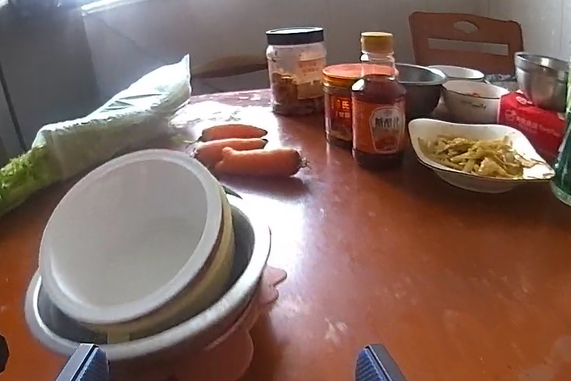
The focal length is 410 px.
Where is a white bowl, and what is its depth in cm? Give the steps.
Location: (130, 235)
Edge pixels: (58, 307), (201, 164)
Apparent size = √((201 - 58)² + (307 - 164)²) = 202 px
True size ≈ 10.8 cm
Depth = focal length × true size / apparent size = 410 × 10.8 / 202 = 21.9 cm
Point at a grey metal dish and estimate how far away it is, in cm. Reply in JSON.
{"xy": [543, 75], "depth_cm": 36.0}
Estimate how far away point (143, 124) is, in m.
0.57
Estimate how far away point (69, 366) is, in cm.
9.9
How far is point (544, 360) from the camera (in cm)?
19.8
